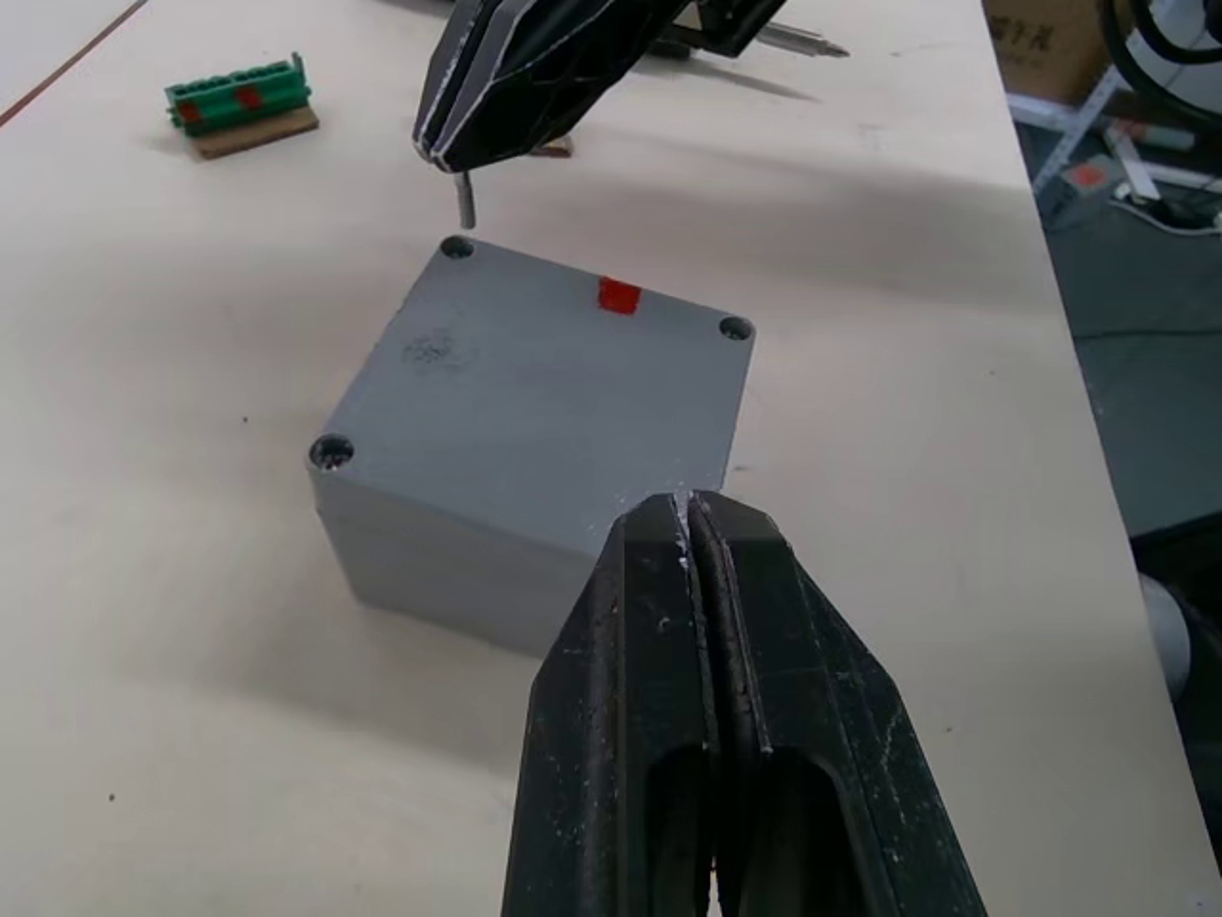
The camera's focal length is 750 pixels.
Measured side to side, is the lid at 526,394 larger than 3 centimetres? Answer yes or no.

Yes

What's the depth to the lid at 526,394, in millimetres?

150 millimetres

